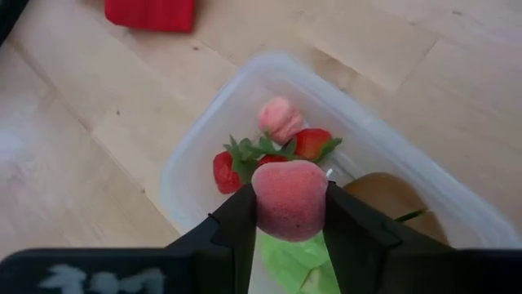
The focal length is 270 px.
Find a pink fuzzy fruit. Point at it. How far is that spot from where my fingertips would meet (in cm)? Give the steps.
Where the fingertips would meet: at (286, 193), depth ≈ 10.9 cm
Pink fuzzy fruit: at (289, 183), depth ≈ 9.4 cm
Ahead = object depth - fingertip depth = 9.4 - 10.9 = -1.5 cm
Right of the fingertips ≈ -0.1 cm
Down from the fingertips ≈ -0.6 cm
Total distance = √(ahead² + right² + down²) = √((-1.5)² + (-0.1)² + (-0.6)²) = 1.6 cm
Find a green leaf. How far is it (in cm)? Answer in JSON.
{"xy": [329, 147], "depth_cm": 18.0}
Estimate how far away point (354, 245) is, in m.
0.072
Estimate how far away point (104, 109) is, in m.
0.267
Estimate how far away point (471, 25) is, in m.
0.172
